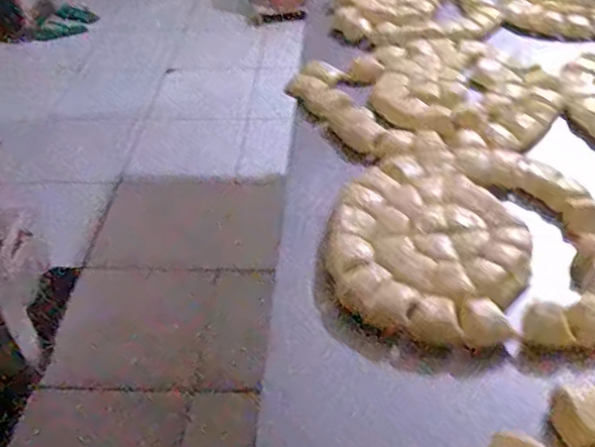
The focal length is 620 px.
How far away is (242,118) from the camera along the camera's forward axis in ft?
2.470

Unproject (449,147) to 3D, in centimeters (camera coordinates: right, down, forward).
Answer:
(18.5, -9.2, 75.2)

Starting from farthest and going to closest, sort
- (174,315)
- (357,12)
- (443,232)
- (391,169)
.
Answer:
(357,12) > (391,169) > (443,232) > (174,315)

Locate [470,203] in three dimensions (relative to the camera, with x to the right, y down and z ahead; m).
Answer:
(0.189, -0.022, 0.676)

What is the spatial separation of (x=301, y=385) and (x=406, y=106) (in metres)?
0.415

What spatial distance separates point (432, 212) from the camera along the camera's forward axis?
0.660 m

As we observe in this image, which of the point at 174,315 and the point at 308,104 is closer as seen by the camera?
the point at 174,315

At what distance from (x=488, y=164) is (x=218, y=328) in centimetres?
37.2

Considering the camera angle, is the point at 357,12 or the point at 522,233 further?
the point at 357,12

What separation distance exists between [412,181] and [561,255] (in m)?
0.175

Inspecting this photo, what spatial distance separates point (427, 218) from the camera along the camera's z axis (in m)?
0.653

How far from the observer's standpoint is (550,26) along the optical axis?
3.287 feet

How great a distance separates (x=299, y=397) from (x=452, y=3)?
0.809 meters

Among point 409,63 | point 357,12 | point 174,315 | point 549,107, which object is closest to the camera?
point 174,315

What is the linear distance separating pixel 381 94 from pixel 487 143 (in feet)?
0.524

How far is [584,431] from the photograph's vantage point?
47.5cm

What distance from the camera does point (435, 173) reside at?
716mm

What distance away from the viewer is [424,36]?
962 millimetres

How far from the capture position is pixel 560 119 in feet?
2.642

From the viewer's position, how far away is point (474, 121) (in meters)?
0.790

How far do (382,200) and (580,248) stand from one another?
8.13 inches

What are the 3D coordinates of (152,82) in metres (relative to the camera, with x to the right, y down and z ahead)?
(-0.140, -0.136, 0.600)

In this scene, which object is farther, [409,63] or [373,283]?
[409,63]
